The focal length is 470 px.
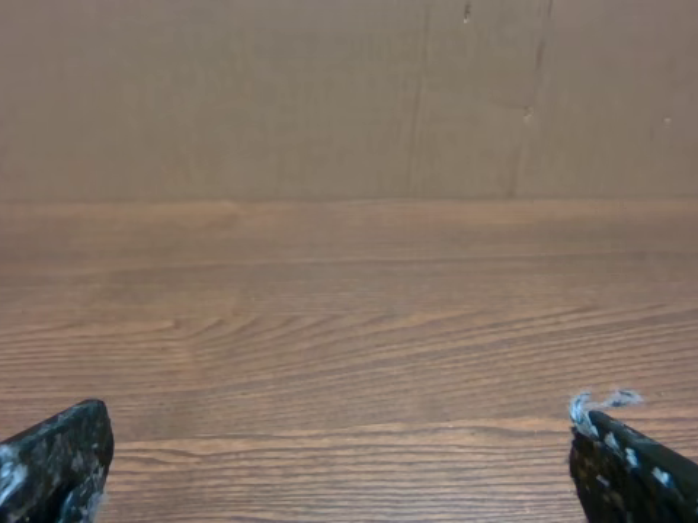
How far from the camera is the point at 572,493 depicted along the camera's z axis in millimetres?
267

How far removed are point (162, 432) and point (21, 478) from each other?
247 mm

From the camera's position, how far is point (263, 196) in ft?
2.021

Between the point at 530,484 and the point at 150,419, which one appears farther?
the point at 150,419

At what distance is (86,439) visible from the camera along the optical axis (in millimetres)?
86

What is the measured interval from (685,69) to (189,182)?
2.102ft

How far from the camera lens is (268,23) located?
52.1 cm

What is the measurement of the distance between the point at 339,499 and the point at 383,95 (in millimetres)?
456

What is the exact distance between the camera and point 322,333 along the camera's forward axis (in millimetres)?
383

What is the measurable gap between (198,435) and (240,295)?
15.4cm

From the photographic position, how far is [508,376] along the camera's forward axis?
34.7 cm

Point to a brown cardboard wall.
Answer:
(348, 87)

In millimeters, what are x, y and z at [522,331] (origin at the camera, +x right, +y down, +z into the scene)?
(145, 59, 393)

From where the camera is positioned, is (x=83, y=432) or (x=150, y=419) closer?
(x=83, y=432)

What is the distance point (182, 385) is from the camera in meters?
0.330

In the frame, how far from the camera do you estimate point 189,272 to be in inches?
18.06

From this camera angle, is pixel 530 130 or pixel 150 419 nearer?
pixel 150 419

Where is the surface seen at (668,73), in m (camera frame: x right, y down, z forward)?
(0.401, -0.237, 0.589)
